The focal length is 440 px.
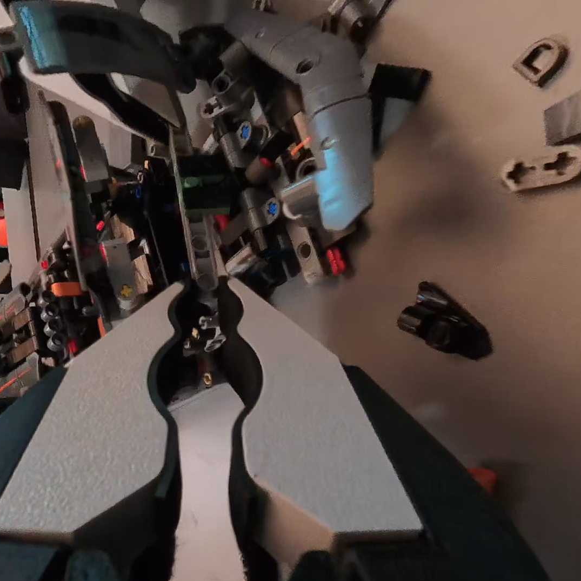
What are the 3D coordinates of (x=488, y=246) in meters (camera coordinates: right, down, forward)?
(0.046, -0.010, 0.121)

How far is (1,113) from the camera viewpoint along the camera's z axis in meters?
0.430

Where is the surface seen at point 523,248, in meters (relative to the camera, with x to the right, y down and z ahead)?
(0.052, -0.009, 0.116)

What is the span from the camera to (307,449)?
0.075 metres

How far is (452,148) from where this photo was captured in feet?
0.419

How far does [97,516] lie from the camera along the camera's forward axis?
5.8 cm

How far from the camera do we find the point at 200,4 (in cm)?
20.6

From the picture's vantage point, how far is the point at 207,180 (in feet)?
0.504

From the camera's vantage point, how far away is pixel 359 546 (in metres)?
0.062

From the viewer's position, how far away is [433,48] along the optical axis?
0.131m

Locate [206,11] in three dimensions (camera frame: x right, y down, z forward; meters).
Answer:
(-0.041, -0.124, 0.203)

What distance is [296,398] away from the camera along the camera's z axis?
8.7 centimetres
